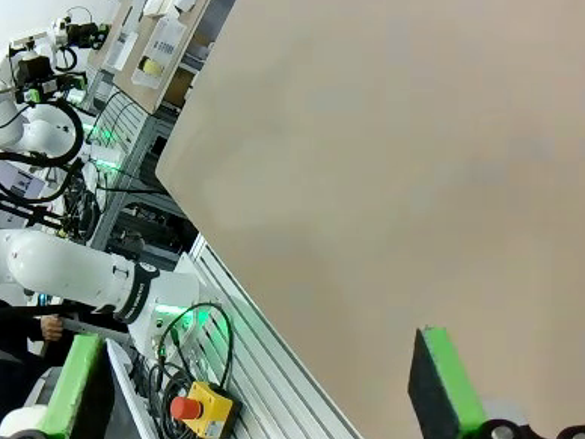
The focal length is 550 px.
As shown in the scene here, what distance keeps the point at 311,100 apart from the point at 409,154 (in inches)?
9.19

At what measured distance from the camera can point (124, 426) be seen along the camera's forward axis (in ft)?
3.38

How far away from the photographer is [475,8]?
0.53 m

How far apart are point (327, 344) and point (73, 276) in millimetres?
584

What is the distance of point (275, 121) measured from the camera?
799 mm

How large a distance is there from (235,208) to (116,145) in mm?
1631

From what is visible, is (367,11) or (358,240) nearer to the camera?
(358,240)

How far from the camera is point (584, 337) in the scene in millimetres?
339

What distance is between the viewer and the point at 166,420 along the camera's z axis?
98.7cm

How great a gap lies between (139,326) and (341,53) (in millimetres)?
667

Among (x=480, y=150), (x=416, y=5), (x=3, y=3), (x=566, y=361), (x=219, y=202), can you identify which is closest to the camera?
(x=566, y=361)

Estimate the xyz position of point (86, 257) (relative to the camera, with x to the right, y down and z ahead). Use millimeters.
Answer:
(-384, 73, 972)

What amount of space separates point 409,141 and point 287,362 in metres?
0.41

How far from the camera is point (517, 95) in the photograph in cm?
45.2

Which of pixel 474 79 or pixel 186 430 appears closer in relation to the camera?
pixel 474 79

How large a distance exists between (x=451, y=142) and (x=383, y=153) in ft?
0.30

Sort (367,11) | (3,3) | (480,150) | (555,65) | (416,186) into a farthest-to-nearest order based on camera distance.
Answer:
(3,3) → (367,11) → (416,186) → (480,150) → (555,65)

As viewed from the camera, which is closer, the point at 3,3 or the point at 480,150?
the point at 480,150

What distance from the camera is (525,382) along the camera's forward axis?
36.3 centimetres

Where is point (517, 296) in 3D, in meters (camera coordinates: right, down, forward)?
(0.174, 0.060, 0.394)

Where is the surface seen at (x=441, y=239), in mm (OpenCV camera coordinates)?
(133, 18, 478)

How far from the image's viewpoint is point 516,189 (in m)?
0.43

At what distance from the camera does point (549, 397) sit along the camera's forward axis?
0.34m
